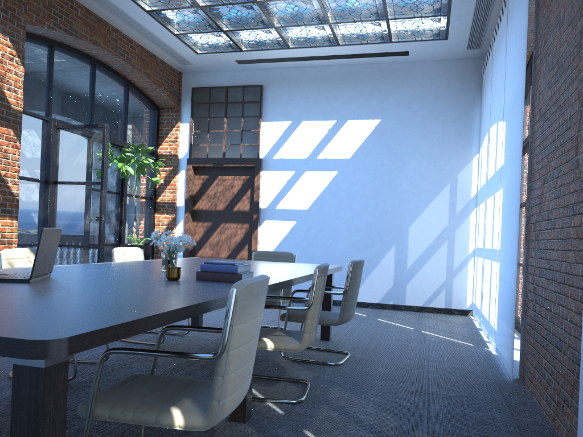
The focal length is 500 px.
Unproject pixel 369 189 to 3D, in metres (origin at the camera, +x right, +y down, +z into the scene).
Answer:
(1.28, -0.80, 8.25)

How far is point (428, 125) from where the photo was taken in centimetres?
801

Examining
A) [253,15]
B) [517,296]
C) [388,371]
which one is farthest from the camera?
[517,296]

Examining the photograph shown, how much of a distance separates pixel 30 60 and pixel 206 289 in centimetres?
533

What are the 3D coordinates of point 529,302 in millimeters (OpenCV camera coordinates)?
(1848, 495, 3912)

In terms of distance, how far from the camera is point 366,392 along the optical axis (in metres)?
3.64

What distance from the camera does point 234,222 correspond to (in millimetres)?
8915

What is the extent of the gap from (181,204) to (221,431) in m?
6.73

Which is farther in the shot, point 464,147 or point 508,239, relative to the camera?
point 464,147

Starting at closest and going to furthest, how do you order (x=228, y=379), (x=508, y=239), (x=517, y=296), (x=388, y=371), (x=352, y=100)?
1. (x=228, y=379)
2. (x=388, y=371)
3. (x=508, y=239)
4. (x=517, y=296)
5. (x=352, y=100)

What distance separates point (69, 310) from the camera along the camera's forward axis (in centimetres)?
174

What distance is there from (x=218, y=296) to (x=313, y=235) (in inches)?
244

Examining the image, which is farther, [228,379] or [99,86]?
[99,86]

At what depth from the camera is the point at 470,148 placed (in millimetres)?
7841

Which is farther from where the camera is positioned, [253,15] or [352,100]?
[352,100]

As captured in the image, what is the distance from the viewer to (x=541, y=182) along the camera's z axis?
3.67 meters

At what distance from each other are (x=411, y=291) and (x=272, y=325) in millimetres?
2825

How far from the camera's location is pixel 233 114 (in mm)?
8827

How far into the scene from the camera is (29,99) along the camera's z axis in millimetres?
6339

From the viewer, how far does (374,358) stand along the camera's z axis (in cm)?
473

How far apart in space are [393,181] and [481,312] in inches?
104

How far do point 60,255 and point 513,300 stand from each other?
5520 mm

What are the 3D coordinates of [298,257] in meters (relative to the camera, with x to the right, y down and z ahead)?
(0.11, 0.32, 8.55)
